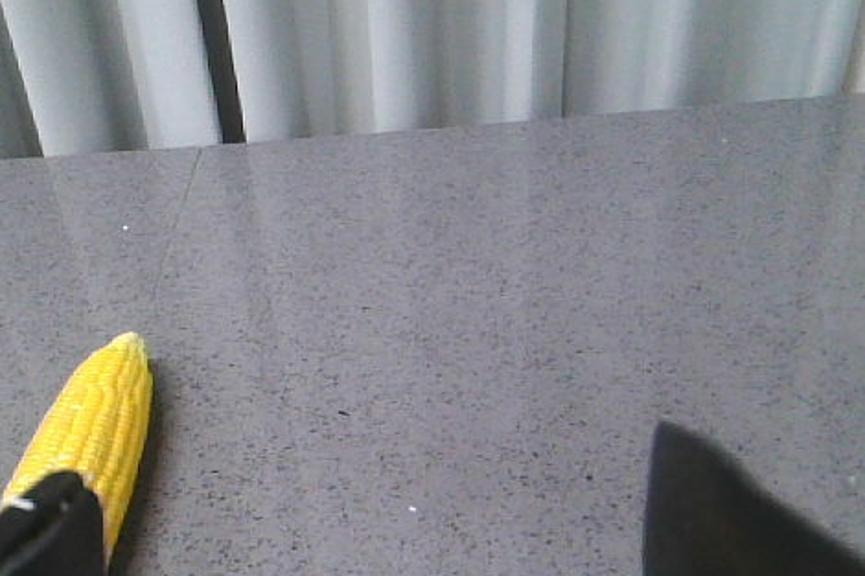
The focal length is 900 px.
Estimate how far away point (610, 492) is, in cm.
40.9
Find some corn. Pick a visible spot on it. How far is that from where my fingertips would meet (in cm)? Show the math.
Where the fingertips would meet: pixel (385, 529), depth: about 11.7 cm
Corn: pixel (92, 431), depth: about 40.1 cm
Ahead = object depth - fingertip depth = 40.1 - 11.7 = 28.4 cm
Right of the fingertips: about -12.2 cm
Down from the fingertips: about 3.5 cm
Straight-line distance = sqrt(ahead^2 + right^2 + down^2) = sqrt(28.4^2 + (-12.2)^2 + 3.5^2) = 31.1 cm
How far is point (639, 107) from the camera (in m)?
0.775
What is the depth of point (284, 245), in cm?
61.9
